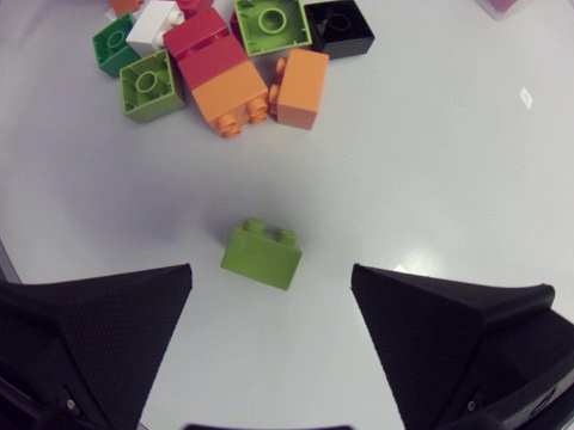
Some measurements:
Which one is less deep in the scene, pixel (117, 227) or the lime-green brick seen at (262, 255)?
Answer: The lime-green brick seen at (262, 255)
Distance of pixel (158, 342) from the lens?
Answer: 82 mm
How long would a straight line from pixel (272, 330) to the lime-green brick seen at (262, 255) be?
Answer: 61 mm
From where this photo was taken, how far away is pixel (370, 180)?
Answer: 147 mm
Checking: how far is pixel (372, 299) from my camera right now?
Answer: 97 mm
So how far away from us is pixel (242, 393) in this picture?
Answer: 150 mm
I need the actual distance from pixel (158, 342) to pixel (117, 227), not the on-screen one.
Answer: 92 mm
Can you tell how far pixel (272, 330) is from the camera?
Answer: 148 mm
